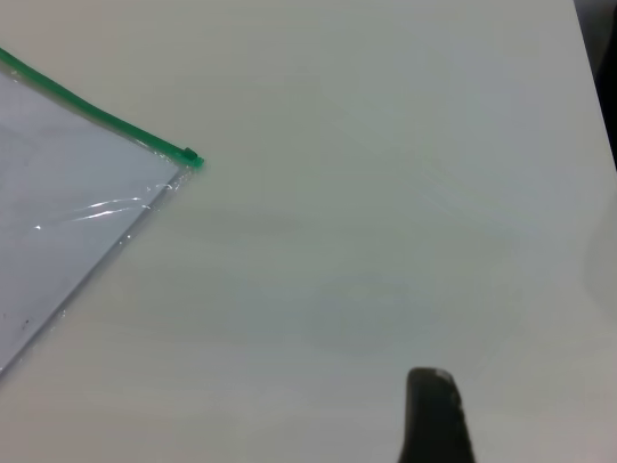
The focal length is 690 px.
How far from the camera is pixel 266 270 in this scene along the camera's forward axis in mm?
519

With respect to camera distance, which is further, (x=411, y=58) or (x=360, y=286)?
(x=411, y=58)

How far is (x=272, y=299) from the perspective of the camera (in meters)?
0.51

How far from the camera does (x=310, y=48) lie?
0.64 m

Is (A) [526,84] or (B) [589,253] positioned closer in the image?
(B) [589,253]

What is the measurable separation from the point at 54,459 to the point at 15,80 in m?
0.33

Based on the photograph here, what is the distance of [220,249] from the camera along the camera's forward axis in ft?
1.73

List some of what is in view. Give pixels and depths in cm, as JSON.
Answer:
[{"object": "bag", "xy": [47, 234], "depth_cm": 52.2}]

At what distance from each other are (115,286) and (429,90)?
32.2 centimetres

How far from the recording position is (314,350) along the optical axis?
1.606 ft

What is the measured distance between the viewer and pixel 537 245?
54.7 centimetres

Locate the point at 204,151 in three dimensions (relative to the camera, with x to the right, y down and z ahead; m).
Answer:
(-0.086, -0.066, 0.572)

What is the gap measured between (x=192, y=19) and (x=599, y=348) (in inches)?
17.65

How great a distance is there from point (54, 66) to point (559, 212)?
17.50 inches

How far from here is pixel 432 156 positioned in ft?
1.92

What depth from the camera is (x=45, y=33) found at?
0.63m

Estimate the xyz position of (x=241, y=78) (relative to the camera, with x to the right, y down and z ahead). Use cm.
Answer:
(-6.0, -13.6, 61.5)
